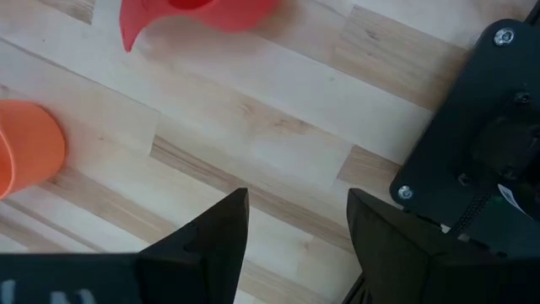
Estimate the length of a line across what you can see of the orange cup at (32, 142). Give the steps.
Real size: about 7.3 cm
Endpoints: (32, 103), (32, 184)
Size in pixels = 184 - 103 = 81 px
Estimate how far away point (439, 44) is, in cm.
17.9
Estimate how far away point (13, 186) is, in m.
0.221
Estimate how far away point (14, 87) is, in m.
0.260
